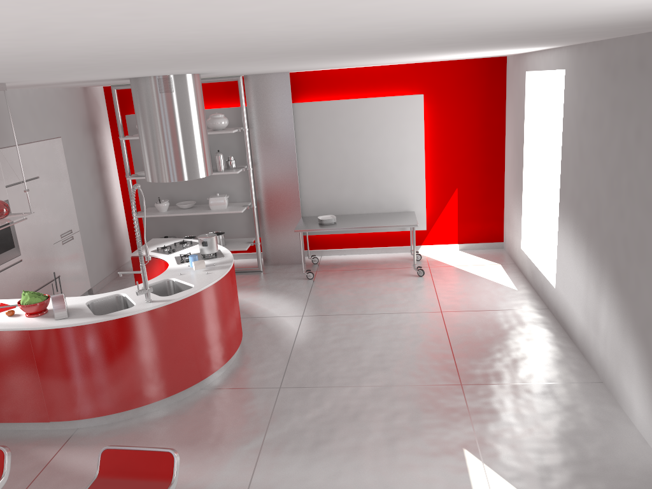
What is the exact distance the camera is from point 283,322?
6.06 meters

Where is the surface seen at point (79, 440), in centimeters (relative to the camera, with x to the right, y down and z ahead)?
(-185, 147, 423)

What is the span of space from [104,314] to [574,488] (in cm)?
366

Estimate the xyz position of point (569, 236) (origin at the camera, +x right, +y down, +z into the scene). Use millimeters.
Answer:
(2220, -73, 5146)

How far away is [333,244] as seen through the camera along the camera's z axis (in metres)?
8.23

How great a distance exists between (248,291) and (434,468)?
390 centimetres

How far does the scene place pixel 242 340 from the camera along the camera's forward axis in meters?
5.71

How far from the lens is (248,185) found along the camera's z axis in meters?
7.79

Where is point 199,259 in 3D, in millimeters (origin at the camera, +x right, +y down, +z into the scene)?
(-1221, 145, 5457)

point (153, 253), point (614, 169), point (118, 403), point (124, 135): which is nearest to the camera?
point (614, 169)

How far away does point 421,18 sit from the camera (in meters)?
1.63

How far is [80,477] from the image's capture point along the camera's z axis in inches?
150

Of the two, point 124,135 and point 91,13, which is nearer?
point 91,13

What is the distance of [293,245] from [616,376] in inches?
182

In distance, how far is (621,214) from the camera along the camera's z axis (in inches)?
157

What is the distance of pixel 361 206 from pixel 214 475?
465 cm

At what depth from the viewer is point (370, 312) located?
243 inches

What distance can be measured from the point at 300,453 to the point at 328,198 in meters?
4.38

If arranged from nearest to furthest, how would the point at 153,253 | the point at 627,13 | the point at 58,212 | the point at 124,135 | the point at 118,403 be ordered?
the point at 627,13, the point at 118,403, the point at 153,253, the point at 58,212, the point at 124,135

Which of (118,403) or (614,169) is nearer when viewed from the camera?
(614,169)

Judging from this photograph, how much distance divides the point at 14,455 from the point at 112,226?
170 inches

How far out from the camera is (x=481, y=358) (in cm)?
501

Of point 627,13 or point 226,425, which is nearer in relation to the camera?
point 627,13
